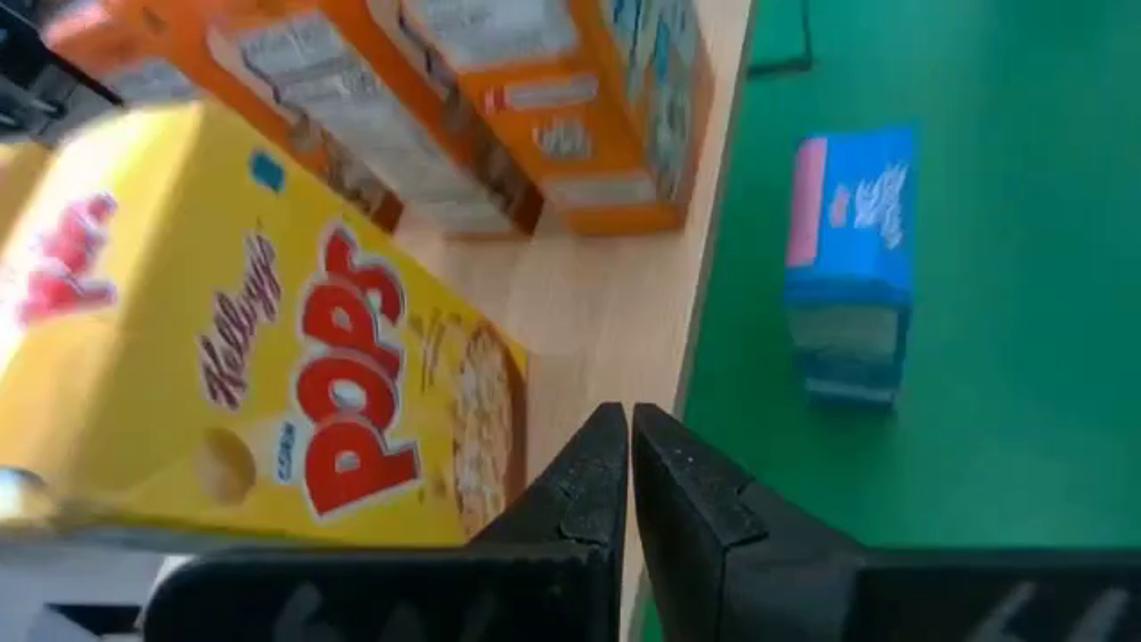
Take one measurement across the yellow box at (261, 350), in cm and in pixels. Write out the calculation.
Physical size ≈ 6.9 cm
Edges: (253, 532), (271, 145)
Apparent size = √((271 − 253)² + (532 − 145)²) = 387 px
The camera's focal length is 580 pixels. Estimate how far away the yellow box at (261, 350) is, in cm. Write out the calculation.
Distance from the camera = focal length × physical size / apparent size = 580 × 6.9 / 387 = 10.3 cm
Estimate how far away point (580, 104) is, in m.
0.146
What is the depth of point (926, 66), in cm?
35.3
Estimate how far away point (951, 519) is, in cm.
25.1
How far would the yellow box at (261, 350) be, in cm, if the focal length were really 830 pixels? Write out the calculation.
Distance from the camera = focal length × physical size / apparent size = 830 × 6.9 / 387 = 14.8 cm
